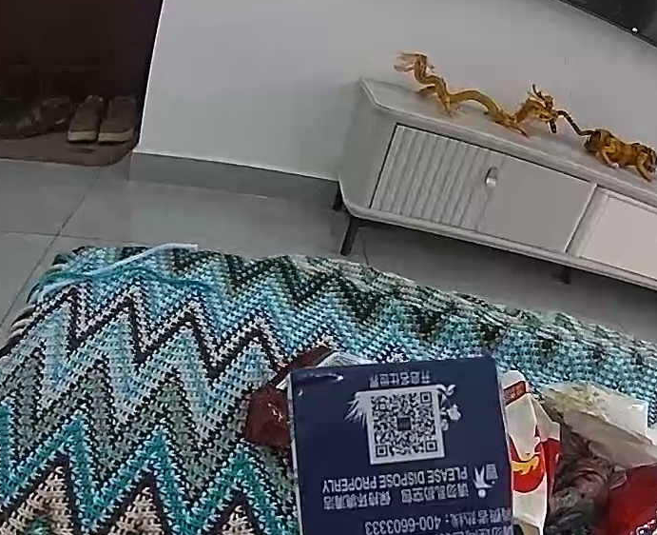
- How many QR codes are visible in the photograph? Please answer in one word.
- One
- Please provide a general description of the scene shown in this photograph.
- The photograph shows an indoor room with a pale tiled floor, where a crocheted zigzag-patterned covering in teal, dark and beige tones fills much of the foreground. A dark blue printed item bearing a QR code appears upside down in front, beside assorted wrappers or packaging. In the background, golden animal figurines stand on a low white cabinet, and shoes rest near a dark area at the left.
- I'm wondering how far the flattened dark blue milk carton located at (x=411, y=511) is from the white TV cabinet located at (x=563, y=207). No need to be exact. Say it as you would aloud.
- one hundred fifty-five centimetres
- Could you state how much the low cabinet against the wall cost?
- The price of the cabinet cannot be determined from the photograph.
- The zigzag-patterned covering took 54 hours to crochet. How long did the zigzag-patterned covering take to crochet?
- 54 hours
